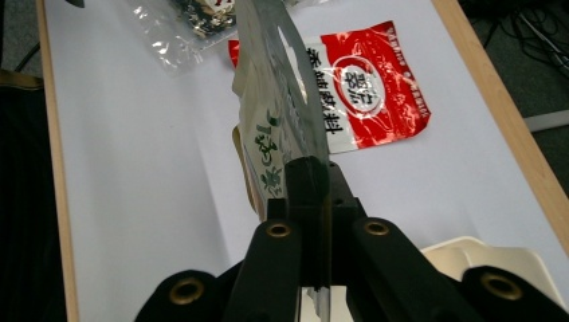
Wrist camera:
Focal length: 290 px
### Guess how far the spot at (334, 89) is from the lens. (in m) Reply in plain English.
Measured from the camera, the spot at (334, 89) is 0.349 m away.

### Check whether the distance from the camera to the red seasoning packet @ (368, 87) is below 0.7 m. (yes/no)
Yes.

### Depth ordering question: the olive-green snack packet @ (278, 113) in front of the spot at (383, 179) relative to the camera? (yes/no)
Yes.

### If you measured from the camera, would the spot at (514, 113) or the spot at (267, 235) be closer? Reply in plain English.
For the spot at (514, 113) versus the spot at (267, 235), closer to the camera is the spot at (267, 235).

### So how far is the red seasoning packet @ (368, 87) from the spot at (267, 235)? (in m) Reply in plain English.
The Euclidean distance from the red seasoning packet @ (368, 87) to the spot at (267, 235) measures 0.328 m.

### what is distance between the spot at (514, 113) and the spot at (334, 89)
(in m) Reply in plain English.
From the spot at (514, 113) to the spot at (334, 89) it is 0.288 m.

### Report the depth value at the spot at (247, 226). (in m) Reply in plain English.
Judging by eye, the spot at (247, 226) is 0.286 m from the camera.

